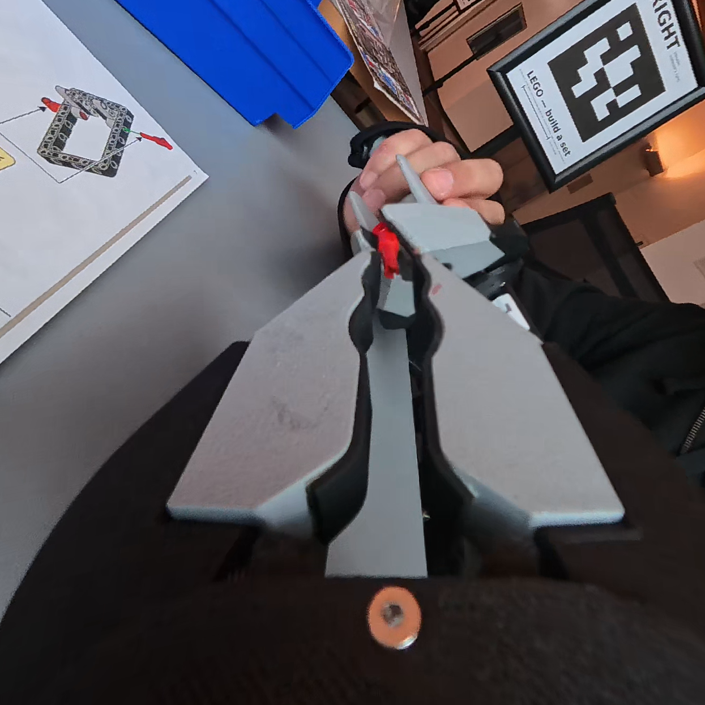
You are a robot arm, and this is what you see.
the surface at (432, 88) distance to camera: 237 cm
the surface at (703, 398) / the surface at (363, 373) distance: 45 cm
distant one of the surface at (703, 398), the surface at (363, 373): the surface at (703, 398)
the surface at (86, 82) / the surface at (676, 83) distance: 85 cm
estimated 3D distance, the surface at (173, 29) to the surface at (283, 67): 7 cm
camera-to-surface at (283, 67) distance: 31 cm
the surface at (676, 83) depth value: 66 cm
